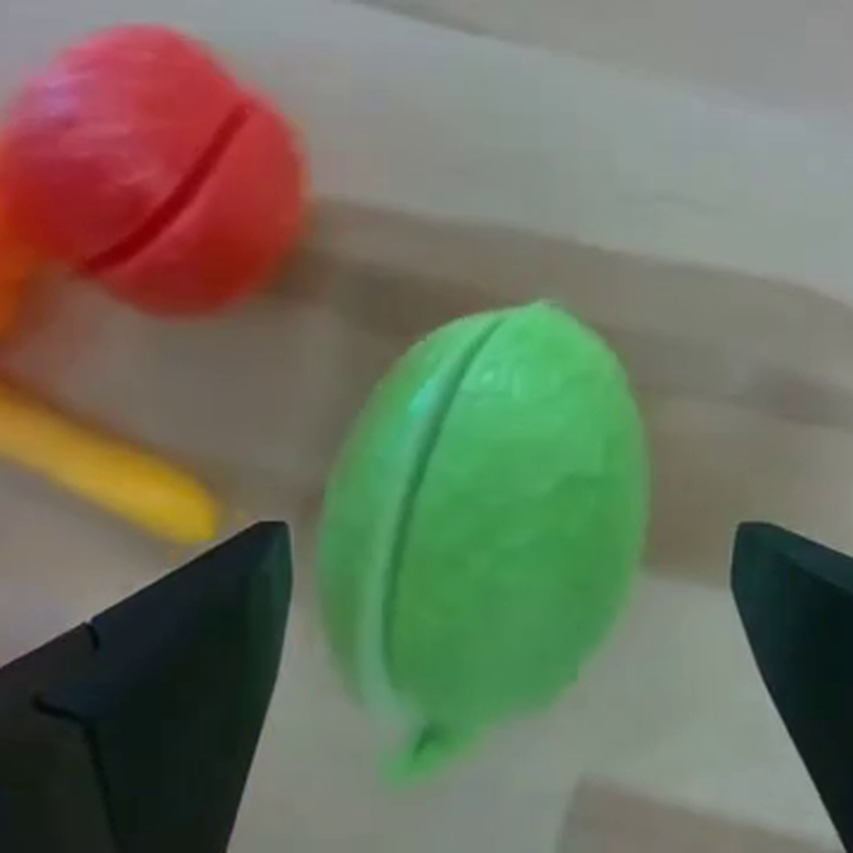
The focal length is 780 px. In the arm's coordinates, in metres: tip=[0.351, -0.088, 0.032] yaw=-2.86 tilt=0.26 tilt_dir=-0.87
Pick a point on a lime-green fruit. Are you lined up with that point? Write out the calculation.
Lime-green fruit: at (484, 534)
Going straight down, the gripper lands at: (538, 555)
Gap right in the picture ≈ -0.007 m
Gap up in the picture ≈ 0.004 m
Picture right, in the arm's axes = (cos(yaw), sin(yaw)) = (cos(-2.86), sin(-2.86)) = (-0.961, -0.278)
Picture up, in the arm's axes = (-sin(yaw), cos(yaw)) = (0.278, -0.961)
Move = gap right × picture right + gap up × picture up = -0.007 × (-0.961, -0.278) + 0.004 × (0.278, -0.961) = (0.008, -0.002) m
Goal = tip + move = (0.351, -0.088) + (0.008, -0.002) = (0.359, -0.090) m
Length of the move = √(0.008² + (-0.002)²) = 0.008 m
Lined up (within 0.02 m)? 0.008 < 0.02, so yes
